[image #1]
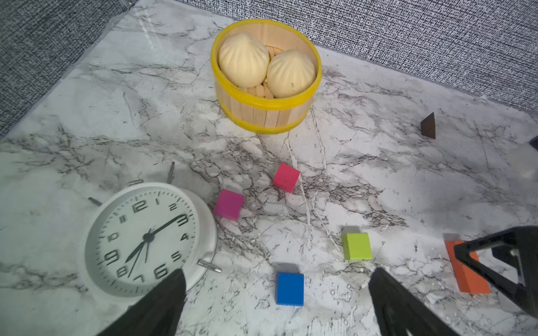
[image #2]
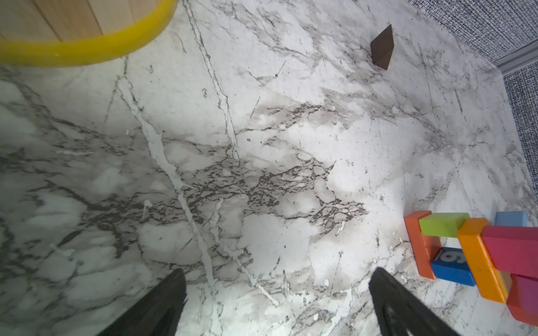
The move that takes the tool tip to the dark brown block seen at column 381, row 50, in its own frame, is 0.13 m right, 0.11 m up and 0.20 m forward.
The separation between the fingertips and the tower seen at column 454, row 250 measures 0.21 m.
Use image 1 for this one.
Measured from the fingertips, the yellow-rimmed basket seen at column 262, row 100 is 0.20 m away.
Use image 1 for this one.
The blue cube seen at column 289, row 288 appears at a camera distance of 0.21 m.
